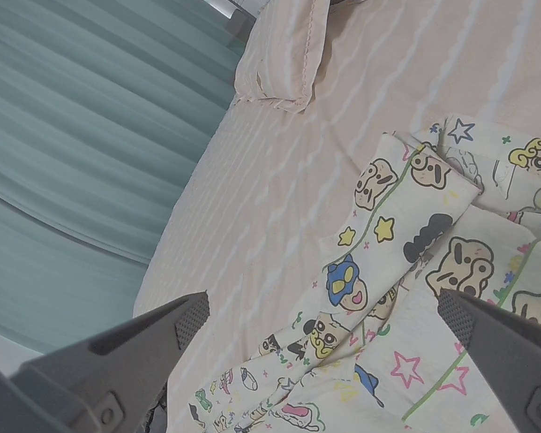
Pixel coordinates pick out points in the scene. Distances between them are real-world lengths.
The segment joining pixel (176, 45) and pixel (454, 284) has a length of 67.5in.
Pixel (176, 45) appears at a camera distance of 49.3in.
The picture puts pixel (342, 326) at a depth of 7.8in.
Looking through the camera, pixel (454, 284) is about 5.3in away.
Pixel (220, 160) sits 34.7in from the camera.
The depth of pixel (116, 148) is 55.2in.
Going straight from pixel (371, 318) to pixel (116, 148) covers 66.4in.
